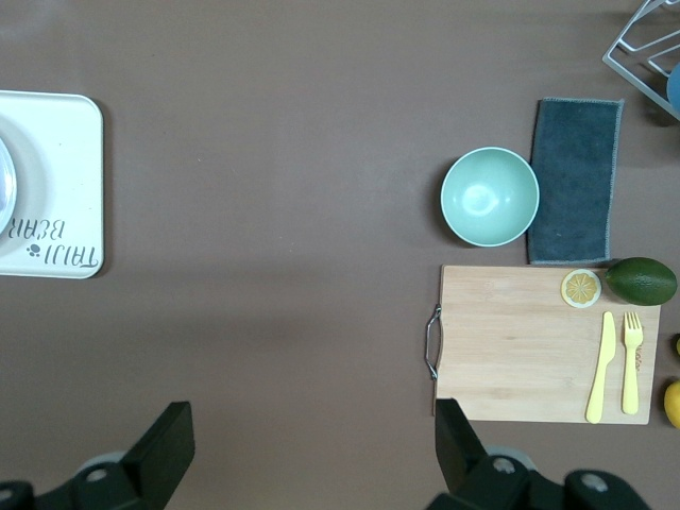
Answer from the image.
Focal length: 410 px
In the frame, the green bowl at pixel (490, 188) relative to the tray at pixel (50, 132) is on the right.
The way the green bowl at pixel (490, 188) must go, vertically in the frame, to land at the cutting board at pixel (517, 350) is down.
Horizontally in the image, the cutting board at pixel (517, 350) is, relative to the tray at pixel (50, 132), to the right.
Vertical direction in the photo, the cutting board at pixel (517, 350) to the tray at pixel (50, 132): up.
